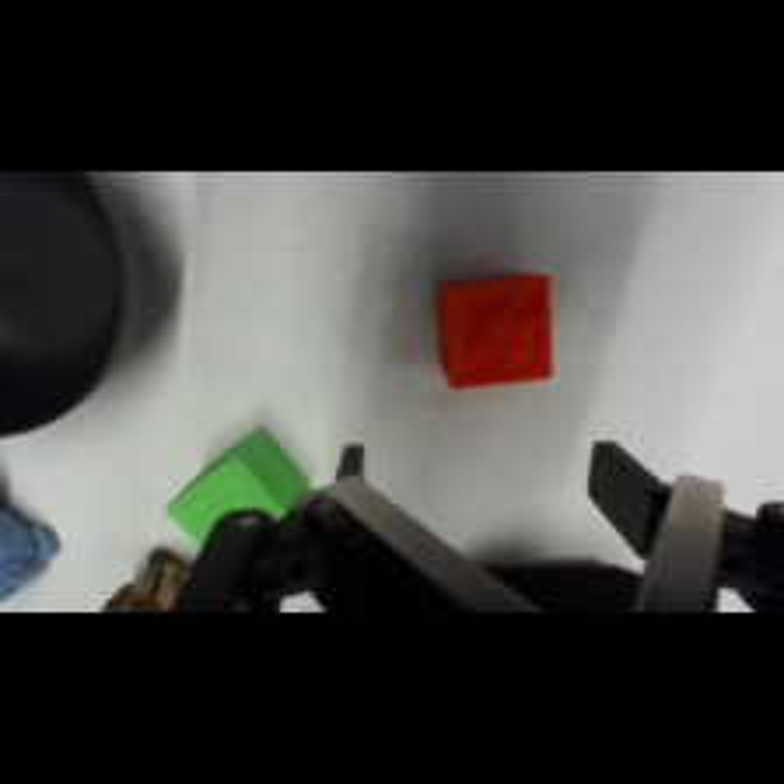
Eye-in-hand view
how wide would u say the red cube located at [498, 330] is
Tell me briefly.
5.6 cm, roughly.
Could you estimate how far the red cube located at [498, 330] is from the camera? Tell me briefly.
About 22.2 cm.
